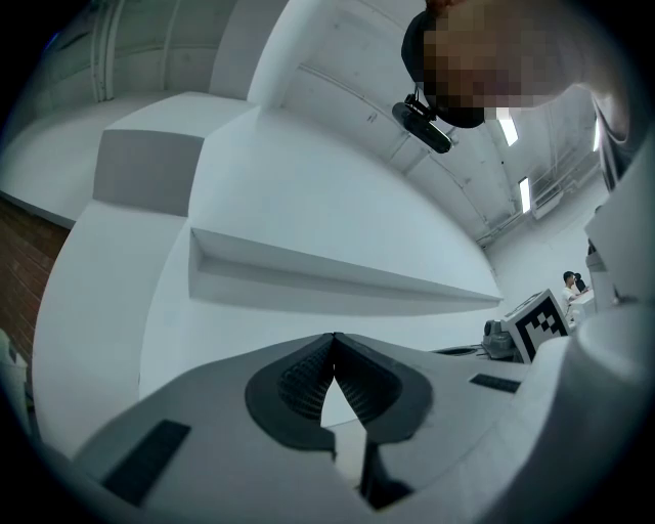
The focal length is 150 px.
the spot at <472, 279> depth from viewpoint: 1.244 m
depth reading for the spot at <255, 300>: 0.463 m
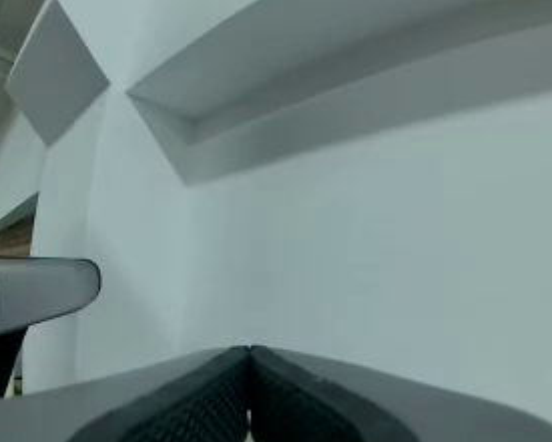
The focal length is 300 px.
the spot at <77, 368> depth from viewpoint: 0.371 m
depth reading for the spot at <23, 179>: 1.102 m
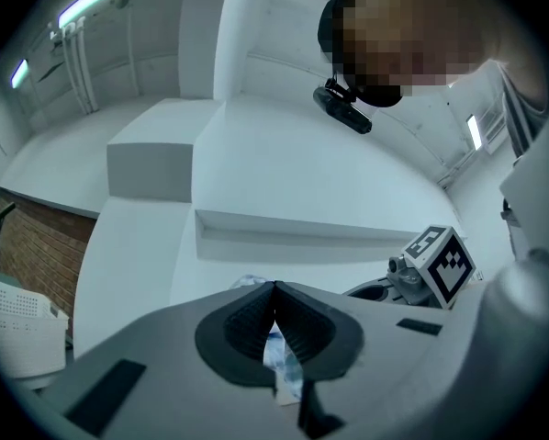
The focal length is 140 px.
the spot at <389, 172> depth from viewpoint: 1.135 m
depth reading for the spot at <162, 185>: 0.384 m
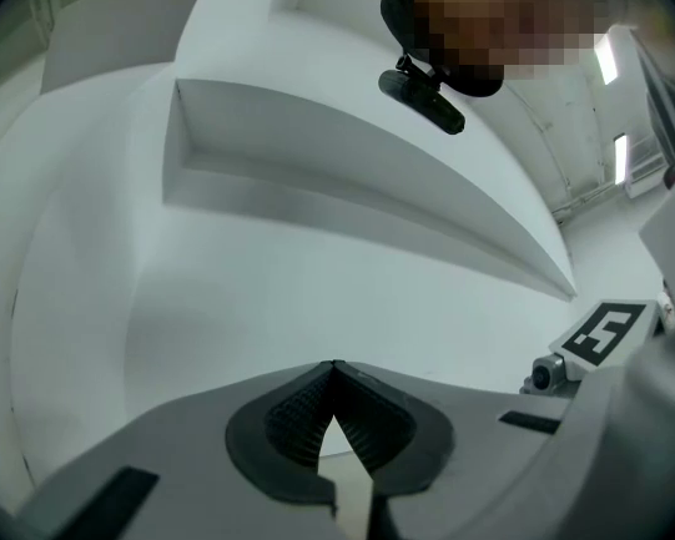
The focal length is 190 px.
the spot at <180, 196> depth from viewpoint: 0.268 m
depth reading for the spot at <295, 111>: 0.246 m
